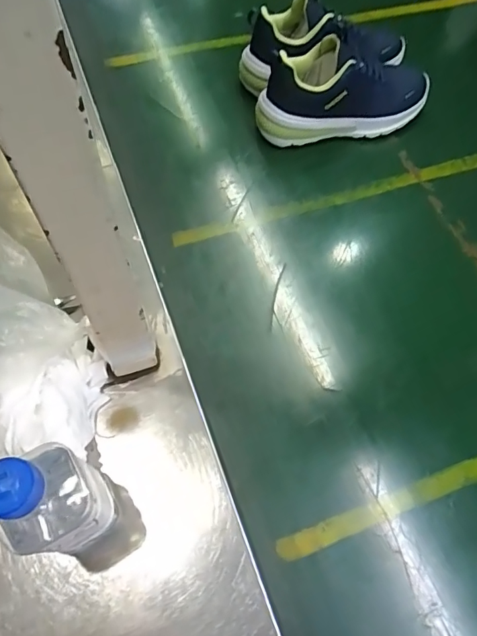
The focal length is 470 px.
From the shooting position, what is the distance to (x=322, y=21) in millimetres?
609

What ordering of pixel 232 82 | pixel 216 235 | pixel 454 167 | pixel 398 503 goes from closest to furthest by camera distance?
pixel 398 503, pixel 216 235, pixel 454 167, pixel 232 82

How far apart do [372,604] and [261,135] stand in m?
0.547

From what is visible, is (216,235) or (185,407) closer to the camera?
(185,407)

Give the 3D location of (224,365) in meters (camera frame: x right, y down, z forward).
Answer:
(-0.015, 0.050, 0.495)

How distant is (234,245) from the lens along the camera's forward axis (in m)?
0.567

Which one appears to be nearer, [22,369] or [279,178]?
[22,369]

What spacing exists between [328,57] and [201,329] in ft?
1.289

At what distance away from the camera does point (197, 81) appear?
0.729 metres

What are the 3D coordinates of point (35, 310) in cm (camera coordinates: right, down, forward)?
(-17.2, -0.7, 39.6)

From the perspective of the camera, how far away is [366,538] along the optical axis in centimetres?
42.0

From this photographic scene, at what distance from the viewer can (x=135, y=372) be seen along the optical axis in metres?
0.452

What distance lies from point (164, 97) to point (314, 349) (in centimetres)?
42.5

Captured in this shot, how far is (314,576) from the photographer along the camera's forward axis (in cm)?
40.9

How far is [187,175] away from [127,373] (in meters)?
0.308

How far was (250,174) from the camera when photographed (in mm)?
642

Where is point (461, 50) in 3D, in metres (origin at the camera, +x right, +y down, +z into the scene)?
(0.514, -0.614, 1.078)

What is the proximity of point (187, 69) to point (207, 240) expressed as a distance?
0.328m

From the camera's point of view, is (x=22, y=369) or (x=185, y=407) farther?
(x=185, y=407)

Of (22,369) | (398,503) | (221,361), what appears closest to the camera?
(22,369)

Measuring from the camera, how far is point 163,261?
55.0cm

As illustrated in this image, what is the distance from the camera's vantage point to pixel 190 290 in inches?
21.16

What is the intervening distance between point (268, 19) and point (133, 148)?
0.799 feet
